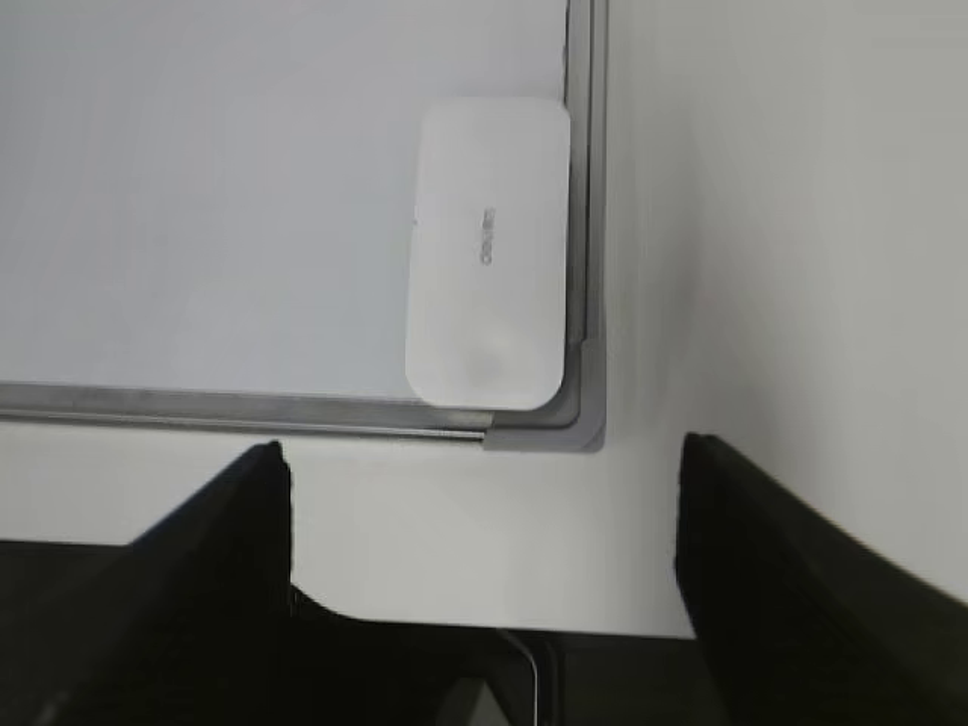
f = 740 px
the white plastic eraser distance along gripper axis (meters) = 0.19
